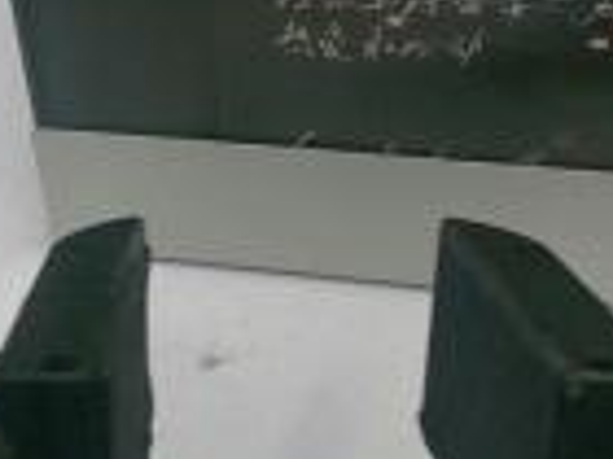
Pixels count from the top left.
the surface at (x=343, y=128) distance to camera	0.174 metres.
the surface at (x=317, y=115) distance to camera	0.173 metres.
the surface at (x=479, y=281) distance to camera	0.097 metres.
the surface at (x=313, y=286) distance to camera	0.190 metres.
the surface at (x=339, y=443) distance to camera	0.166 metres.
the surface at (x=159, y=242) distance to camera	0.193 metres.
